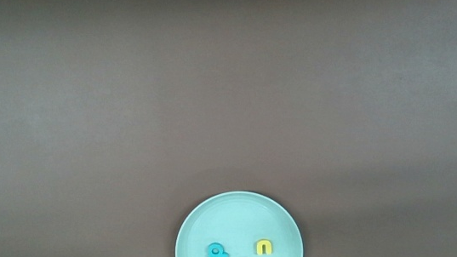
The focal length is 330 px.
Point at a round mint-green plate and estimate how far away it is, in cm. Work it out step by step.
Pixel: (219, 236)
Edge pixels: (175, 252), (302, 252)
Size in pixels = 302 - 175 = 127 px
Actual size ~ 19.8 cm
Depth = focal length * actual size / size in pixels = 330 * 19.8 / 127 = 51.4 cm
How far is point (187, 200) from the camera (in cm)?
52.8
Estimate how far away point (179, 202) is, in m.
0.528
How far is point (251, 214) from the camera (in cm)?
52.1
